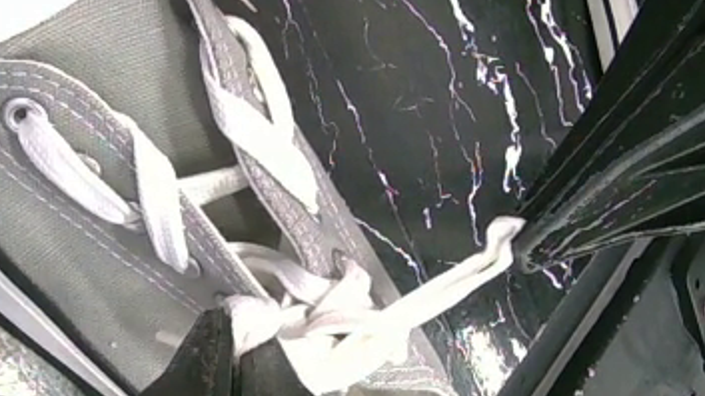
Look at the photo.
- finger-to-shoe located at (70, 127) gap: 58 mm
